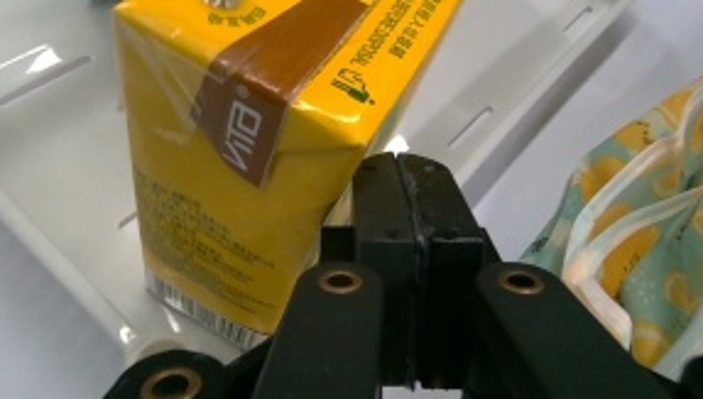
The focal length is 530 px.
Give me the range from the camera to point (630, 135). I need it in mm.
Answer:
207
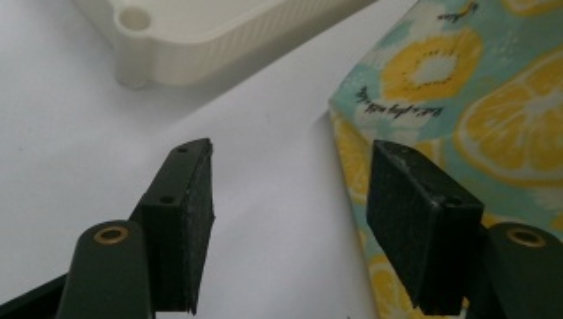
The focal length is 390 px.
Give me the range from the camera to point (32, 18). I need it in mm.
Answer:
179
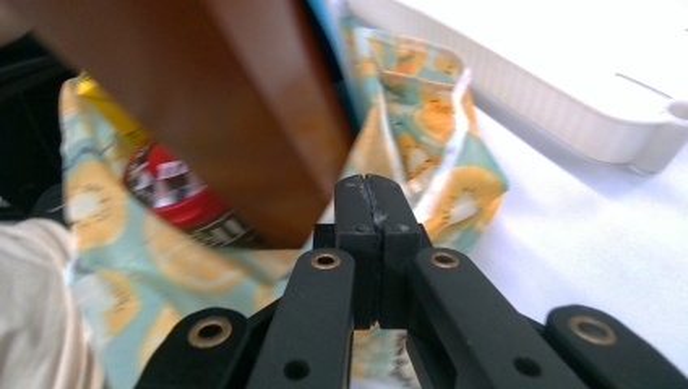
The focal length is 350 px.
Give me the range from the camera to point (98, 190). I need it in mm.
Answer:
158
